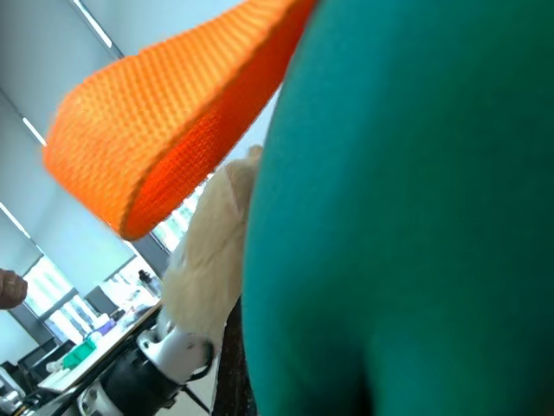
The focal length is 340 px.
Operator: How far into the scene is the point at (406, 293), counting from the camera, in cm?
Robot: Approximately 4.2 centimeters
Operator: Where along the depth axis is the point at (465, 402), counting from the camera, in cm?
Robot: Approximately 4.1 centimeters
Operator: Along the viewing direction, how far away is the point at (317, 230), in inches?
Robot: Approximately 1.7 inches
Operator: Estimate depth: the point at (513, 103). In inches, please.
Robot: Approximately 1.4 inches
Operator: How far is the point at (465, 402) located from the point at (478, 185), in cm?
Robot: Approximately 2.7 centimeters
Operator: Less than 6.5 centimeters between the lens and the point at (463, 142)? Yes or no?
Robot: Yes
